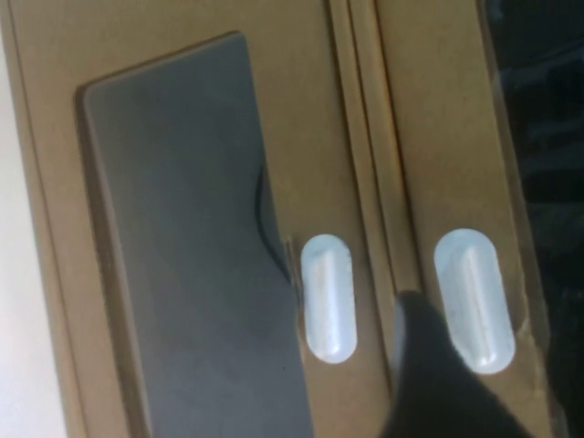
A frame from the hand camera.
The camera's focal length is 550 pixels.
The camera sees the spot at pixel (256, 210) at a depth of 18 cm.
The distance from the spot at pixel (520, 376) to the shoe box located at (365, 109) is 9 cm.
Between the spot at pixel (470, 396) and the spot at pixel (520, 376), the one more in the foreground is the spot at pixel (470, 396).
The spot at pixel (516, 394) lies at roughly 15 cm from the camera.
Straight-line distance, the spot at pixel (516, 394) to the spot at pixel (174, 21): 15 cm.
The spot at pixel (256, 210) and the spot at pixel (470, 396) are 12 cm apart.
